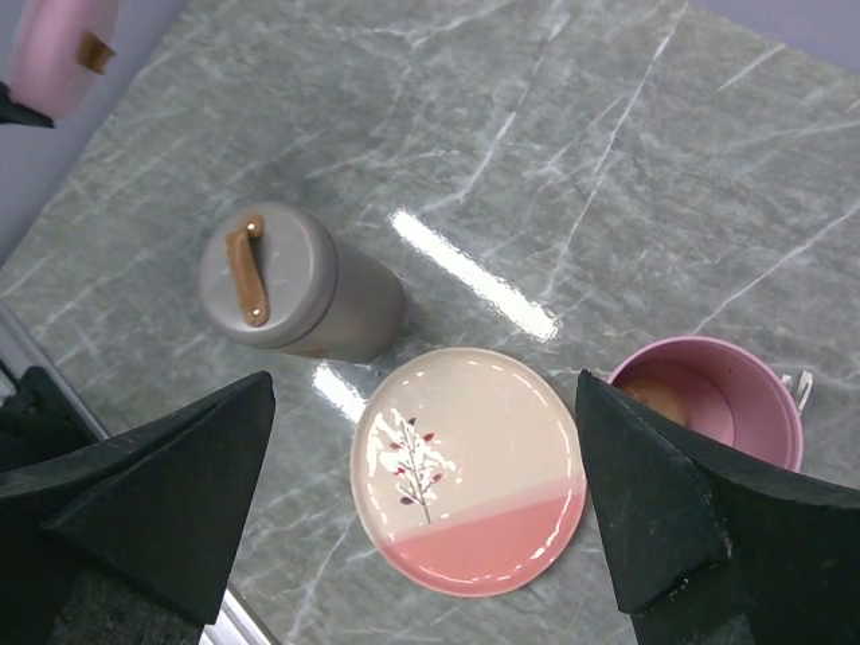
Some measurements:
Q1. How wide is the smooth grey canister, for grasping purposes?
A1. 9.5 cm.

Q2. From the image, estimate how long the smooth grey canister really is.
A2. 18.1 cm.

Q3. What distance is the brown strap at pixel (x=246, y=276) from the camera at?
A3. 36.1 cm.

